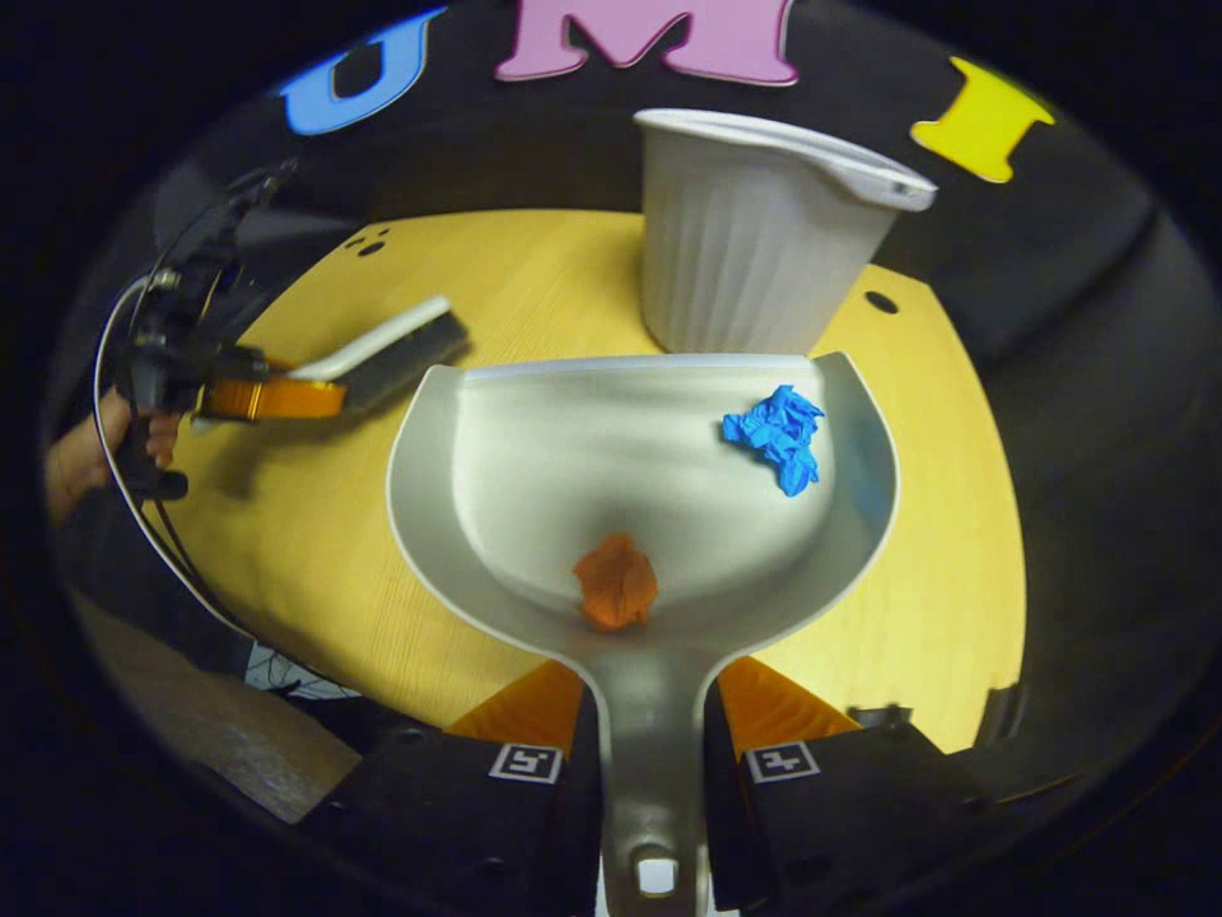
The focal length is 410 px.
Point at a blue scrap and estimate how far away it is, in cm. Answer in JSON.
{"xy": [774, 428], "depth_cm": 18.9}
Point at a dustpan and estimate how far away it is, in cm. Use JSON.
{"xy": [559, 454], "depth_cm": 19.9}
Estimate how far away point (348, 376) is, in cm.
24.0
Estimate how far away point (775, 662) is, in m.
0.236
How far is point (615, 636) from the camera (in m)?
0.143
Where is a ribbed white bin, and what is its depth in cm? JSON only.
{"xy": [774, 201], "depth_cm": 17.6}
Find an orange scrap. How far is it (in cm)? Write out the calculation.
Location: (615, 571)
Edges: (582, 592), (652, 572)
Span in pixels = sqrt((652 - 582)^2 + (592 - 572)^2) = 73 px
Real span: about 3.2 cm
Depth = focal length * real span / span in pixels = 410 * 3.2 / 73 = 18.0 cm
